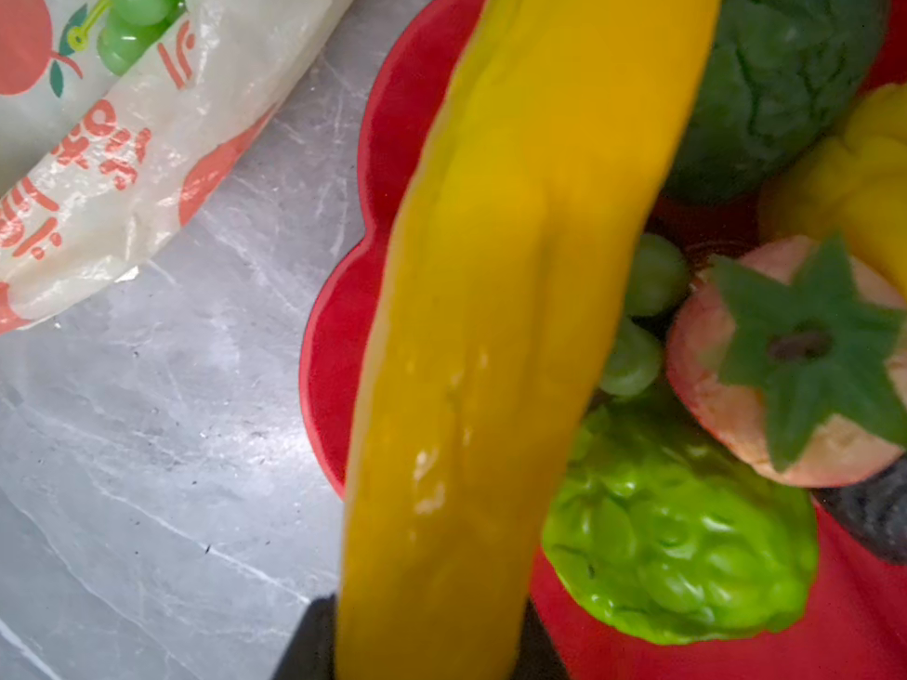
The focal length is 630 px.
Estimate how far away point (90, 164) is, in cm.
18.4
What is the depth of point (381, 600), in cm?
6.9
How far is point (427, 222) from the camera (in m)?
0.07
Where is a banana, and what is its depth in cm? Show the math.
Location: (533, 192)
Edges: (384, 272), (614, 333)
Size in pixels = √((614 - 384)² + (333 - 272)²) = 238 px
Actual size ≈ 2.6 cm
Depth = focal length × actual size / size in pixels = 630 × 2.6 / 238 = 6.9 cm
